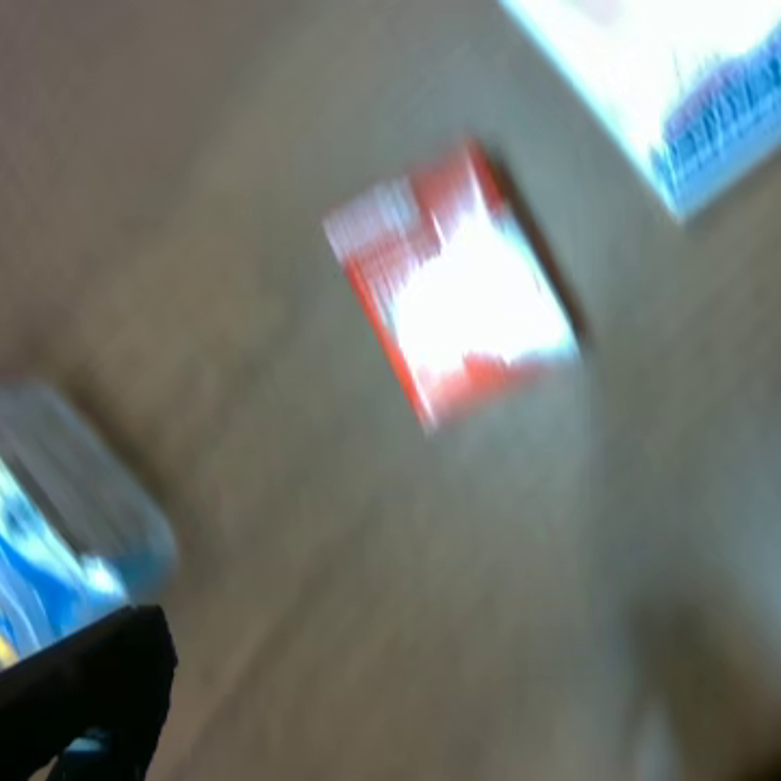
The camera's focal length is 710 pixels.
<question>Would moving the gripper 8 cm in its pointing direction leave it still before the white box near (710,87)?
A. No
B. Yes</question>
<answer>B.</answer>
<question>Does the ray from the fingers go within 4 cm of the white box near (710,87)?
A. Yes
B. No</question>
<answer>B.</answer>
